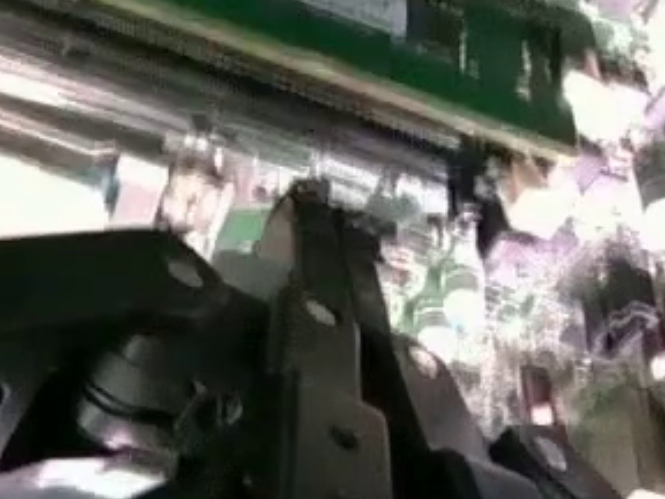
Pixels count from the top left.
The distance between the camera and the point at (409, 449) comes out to 0.11 meters.
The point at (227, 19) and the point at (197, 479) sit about 0.06 meters from each other.
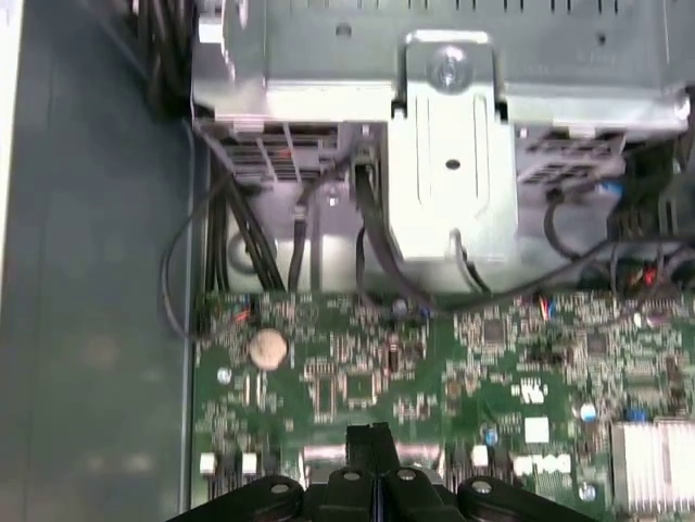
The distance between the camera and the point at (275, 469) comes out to 0.22 meters.
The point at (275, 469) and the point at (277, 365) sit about 0.05 meters from each other.
